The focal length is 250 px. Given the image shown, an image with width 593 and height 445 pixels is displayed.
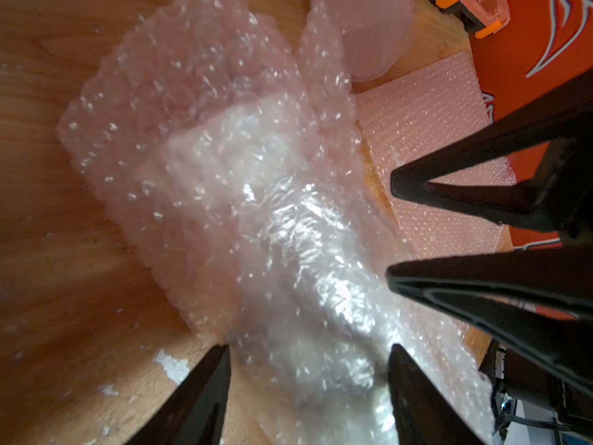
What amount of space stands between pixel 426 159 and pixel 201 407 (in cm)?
11.4

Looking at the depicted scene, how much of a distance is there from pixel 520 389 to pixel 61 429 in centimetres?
48.7

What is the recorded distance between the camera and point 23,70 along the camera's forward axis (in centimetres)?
10.4

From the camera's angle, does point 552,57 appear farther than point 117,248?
Yes

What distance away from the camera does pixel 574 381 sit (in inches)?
2.98

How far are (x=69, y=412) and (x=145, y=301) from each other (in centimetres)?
4.4

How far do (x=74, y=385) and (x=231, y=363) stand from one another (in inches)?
2.45

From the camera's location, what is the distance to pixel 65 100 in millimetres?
110

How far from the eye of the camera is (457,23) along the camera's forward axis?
43.2cm

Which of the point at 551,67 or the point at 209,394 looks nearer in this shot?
the point at 209,394

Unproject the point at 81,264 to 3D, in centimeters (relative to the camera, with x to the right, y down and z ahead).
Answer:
(-9.0, 1.6, 10.9)

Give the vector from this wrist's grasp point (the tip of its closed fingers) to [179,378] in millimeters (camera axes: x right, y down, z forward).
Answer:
(-61, 23, 30)

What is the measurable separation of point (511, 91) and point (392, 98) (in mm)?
439

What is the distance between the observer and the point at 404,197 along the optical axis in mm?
111

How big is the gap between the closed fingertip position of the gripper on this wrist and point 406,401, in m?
0.036

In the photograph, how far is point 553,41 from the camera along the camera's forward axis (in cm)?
43.9

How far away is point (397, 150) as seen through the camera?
26.6 cm

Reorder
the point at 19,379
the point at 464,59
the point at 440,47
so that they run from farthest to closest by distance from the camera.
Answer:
the point at 464,59 → the point at 440,47 → the point at 19,379

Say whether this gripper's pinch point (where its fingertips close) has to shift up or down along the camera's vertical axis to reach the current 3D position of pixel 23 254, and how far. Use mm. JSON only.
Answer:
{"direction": "up", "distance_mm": 37}

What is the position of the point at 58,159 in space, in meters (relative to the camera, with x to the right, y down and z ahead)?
(-0.099, -0.025, 0.107)

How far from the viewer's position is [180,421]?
2.66 inches

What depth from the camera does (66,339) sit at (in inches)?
4.10

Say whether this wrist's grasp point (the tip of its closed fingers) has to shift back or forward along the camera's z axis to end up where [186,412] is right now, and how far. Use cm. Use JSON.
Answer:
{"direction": "back", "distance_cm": 2.7}

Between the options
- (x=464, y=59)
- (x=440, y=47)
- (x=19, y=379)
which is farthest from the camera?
(x=464, y=59)

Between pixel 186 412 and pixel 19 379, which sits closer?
pixel 186 412

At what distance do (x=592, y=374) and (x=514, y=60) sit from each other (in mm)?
654

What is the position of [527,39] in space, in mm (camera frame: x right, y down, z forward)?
(459, -340, 463)
